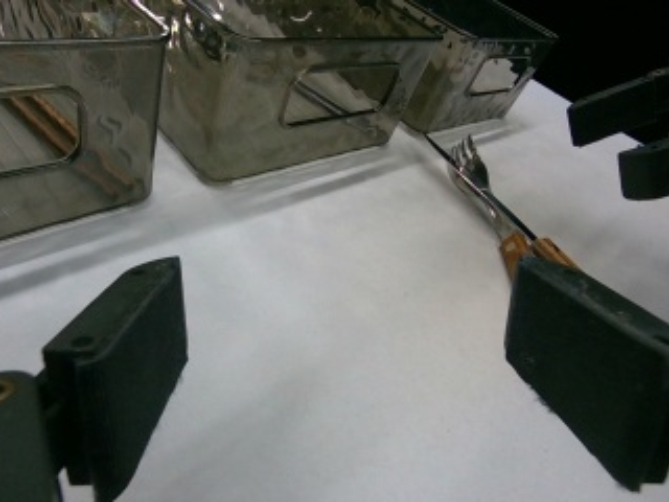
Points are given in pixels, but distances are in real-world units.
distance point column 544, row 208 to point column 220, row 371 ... 10.6 inches
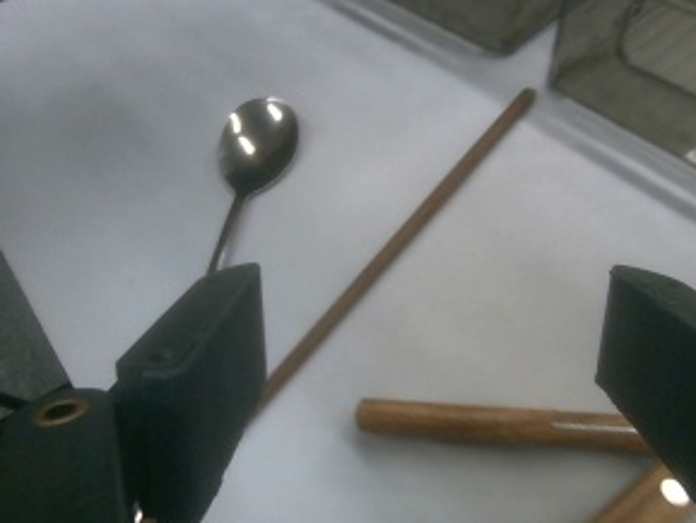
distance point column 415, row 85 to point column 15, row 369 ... 38.8 inches
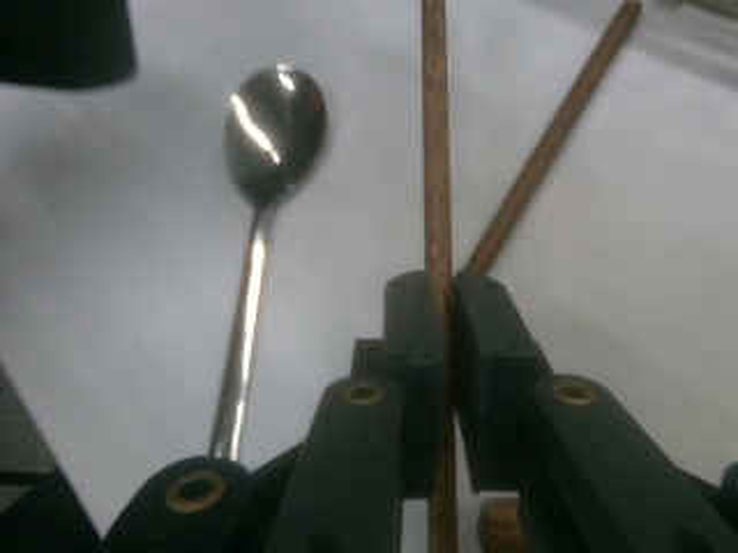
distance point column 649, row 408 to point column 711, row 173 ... 2.9 inches
